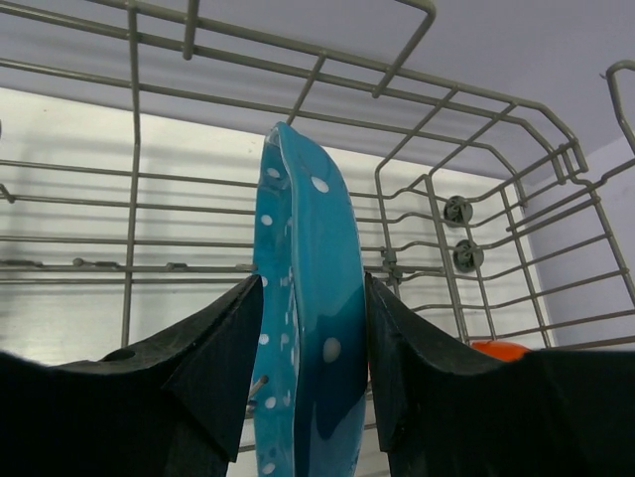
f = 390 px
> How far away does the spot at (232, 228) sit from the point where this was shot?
13.7 inches
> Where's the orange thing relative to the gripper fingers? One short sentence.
The orange thing is next to the right gripper finger, partly hidden behind it.
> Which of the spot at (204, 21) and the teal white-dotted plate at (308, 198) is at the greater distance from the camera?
the spot at (204, 21)
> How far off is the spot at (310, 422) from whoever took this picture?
4.6 inches
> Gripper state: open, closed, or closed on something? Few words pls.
closed on something
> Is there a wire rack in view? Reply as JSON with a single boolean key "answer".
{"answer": true}
